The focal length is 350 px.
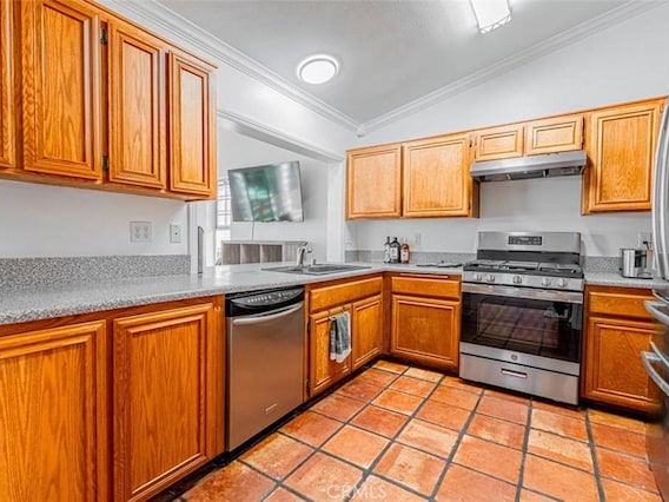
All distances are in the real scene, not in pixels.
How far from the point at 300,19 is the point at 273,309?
5.79 ft

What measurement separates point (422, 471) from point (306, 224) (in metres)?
2.73

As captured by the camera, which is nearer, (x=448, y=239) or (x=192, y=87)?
(x=192, y=87)

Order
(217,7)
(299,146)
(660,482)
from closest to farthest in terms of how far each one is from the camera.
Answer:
1. (660,482)
2. (217,7)
3. (299,146)

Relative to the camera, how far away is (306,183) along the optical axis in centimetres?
395

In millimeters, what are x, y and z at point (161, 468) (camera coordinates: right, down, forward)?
(-720, 906, 1455)

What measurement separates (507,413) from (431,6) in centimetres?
266

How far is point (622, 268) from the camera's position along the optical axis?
2.58 metres

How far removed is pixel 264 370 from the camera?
191 cm

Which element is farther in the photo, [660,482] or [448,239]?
[448,239]

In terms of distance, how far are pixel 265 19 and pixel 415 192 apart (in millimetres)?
1913

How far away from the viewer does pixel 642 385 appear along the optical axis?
2252 millimetres

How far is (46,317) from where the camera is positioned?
1.11 metres

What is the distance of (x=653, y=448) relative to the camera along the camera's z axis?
1676 mm

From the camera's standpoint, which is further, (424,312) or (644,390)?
(424,312)

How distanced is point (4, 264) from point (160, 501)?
123cm

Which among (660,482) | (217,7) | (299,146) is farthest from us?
(299,146)

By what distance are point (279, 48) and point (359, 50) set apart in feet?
1.92

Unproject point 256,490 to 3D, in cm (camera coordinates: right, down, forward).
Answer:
(-35, 107, 157)

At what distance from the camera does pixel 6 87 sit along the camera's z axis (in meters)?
1.24

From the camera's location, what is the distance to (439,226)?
358cm

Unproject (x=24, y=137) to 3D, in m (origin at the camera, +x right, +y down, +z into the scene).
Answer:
(-1.16, -0.43, 1.29)

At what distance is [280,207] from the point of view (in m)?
3.97
